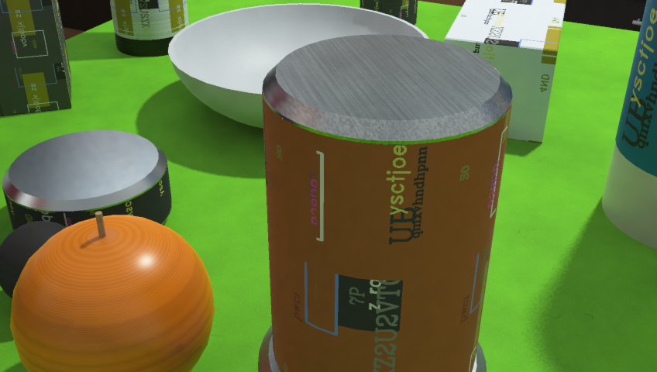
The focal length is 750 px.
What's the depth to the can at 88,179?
384 mm
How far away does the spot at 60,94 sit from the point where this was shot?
532 mm
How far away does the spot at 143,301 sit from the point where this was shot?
264 mm
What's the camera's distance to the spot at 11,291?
332 mm
